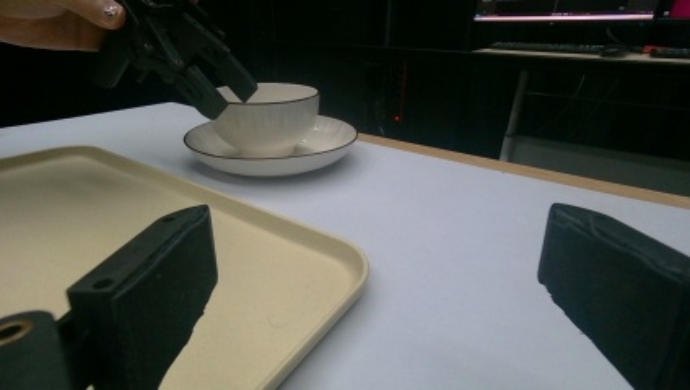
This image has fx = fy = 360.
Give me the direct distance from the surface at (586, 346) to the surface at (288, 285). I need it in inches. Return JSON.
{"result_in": 6}

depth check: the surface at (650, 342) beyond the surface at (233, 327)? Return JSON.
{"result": false}

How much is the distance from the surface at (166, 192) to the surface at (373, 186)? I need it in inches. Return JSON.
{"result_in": 7}

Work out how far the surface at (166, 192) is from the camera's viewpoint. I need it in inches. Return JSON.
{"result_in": 12}

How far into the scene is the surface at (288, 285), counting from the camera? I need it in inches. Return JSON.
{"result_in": 8}

